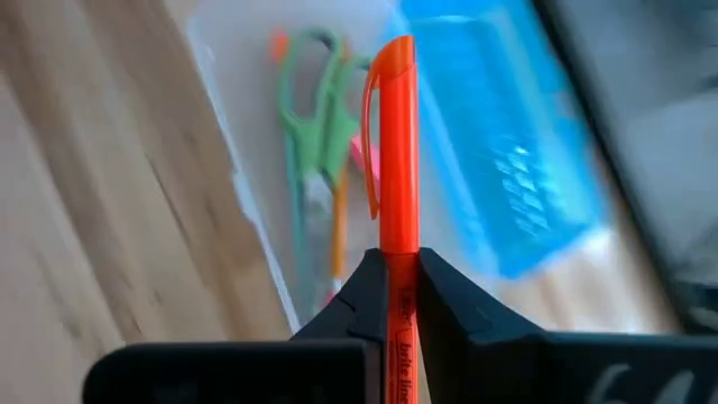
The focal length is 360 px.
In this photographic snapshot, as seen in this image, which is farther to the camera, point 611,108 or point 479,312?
point 611,108

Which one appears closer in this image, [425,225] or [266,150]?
[266,150]

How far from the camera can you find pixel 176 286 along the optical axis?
19.7cm

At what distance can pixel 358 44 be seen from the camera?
26.0 cm

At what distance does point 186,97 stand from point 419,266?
0.19 meters

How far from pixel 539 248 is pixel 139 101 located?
0.992ft

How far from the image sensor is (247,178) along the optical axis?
0.723 ft

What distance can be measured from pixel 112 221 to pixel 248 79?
11.3cm

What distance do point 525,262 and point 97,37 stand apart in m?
0.32

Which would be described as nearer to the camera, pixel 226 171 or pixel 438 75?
pixel 226 171

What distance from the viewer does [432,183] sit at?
0.27 meters

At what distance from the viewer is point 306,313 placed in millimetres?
222

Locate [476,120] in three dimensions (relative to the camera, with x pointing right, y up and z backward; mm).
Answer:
(90, 68, -297)

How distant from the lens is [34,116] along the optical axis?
0.607ft

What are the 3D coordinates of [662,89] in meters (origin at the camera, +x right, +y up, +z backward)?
(0.327, 0.127, -0.400)

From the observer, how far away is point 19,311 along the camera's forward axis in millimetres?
170

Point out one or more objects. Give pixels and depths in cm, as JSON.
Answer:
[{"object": "orange marker", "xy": [395, 168], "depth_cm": 9.5}]

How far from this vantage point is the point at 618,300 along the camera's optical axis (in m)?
0.34
